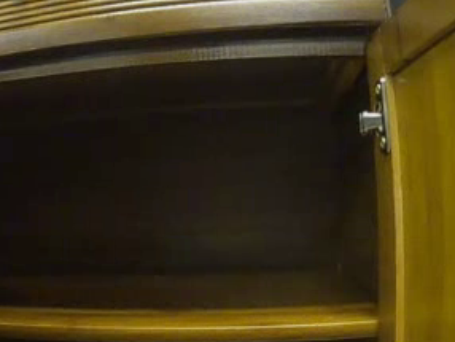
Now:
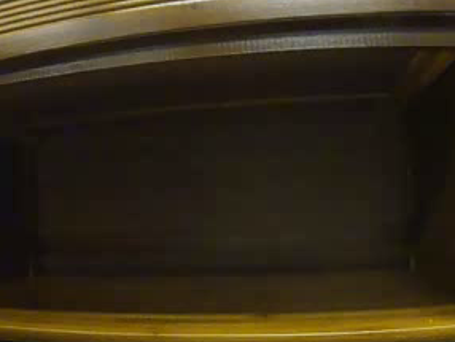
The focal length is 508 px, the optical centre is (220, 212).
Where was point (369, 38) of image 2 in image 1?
[282, 48]
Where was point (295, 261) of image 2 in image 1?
[224, 262]
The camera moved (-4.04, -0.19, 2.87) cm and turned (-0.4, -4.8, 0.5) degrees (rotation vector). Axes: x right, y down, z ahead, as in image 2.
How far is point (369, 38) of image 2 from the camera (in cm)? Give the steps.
Match in image 1: (282, 48)
Lens distortion: too large to triangulate
Estimated depth ≈ 33.8 cm
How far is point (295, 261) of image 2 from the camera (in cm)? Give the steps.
Match in image 1: (224, 262)
Lens distortion: too large to triangulate
Estimated depth ≈ 76.8 cm
